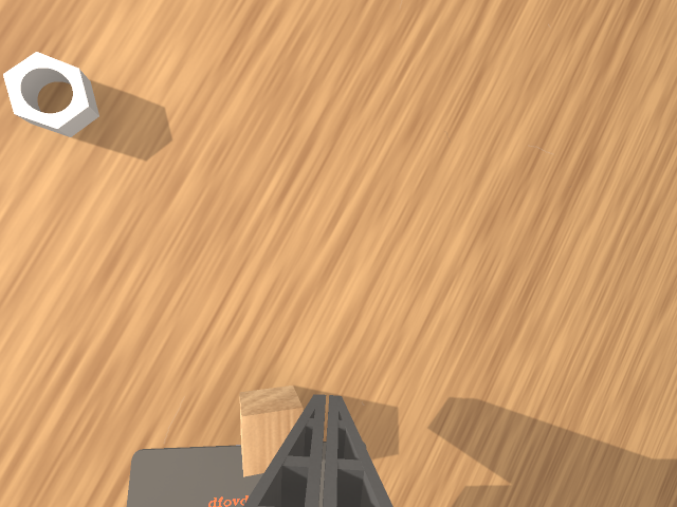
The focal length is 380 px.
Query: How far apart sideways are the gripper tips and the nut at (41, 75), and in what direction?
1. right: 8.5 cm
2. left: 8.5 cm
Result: 2. left: 8.5 cm
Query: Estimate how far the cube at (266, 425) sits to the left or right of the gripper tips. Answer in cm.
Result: Left: 2.0 cm
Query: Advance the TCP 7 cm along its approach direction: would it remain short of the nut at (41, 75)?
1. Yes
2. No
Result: 2. No
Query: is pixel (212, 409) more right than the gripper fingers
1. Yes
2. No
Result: 2. No
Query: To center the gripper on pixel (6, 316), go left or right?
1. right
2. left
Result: 2. left
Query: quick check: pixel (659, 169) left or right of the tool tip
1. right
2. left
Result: 1. right
